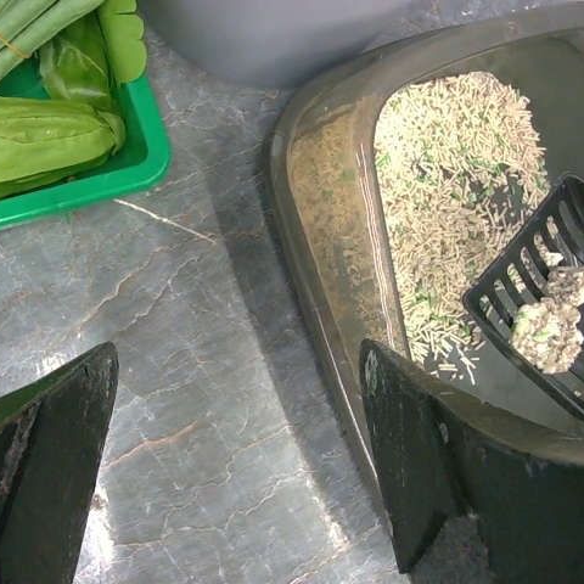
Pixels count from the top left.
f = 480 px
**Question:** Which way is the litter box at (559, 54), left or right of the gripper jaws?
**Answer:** right

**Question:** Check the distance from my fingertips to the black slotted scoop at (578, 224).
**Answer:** approx. 215 millimeters

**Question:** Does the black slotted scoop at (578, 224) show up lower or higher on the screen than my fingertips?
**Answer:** higher

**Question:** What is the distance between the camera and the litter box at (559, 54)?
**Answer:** approx. 318 millimeters

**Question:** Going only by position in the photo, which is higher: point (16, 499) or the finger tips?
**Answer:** the finger tips

